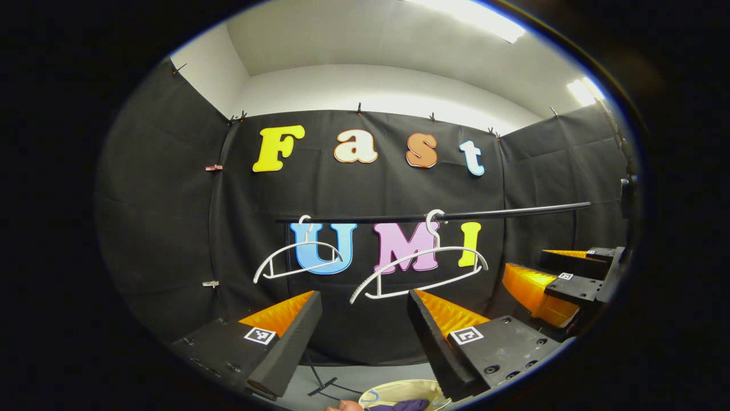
Query: Who's farther from the camera here, the surface at [382, 321] or the surface at [382, 79]?
A. the surface at [382, 79]
B. the surface at [382, 321]
Result: A
Query: Which is nearest the camera out of the surface at [438, 112] and the surface at [236, 180]?
A. the surface at [438, 112]
B. the surface at [236, 180]
Result: B
Query: Distance of the surface at [426, 279] from the lens?
A. 130.5 cm
B. 86.7 cm
Result: B
Query: How far does the surface at [348, 237] lie from the point of view of this shot?
A. 51.8 cm
B. 31.0 cm
C. 86.6 cm
Result: C
Query: i need the depth for the surface at [368, 180]
A. 93.9 cm
B. 25.3 cm
C. 181.1 cm
D. 48.7 cm
Result: A
Query: What's the length of the vector from the surface at [382, 321] to the surface at [348, 237]?
A. 240.7 cm
B. 59.2 cm
C. 119.4 cm
Result: B
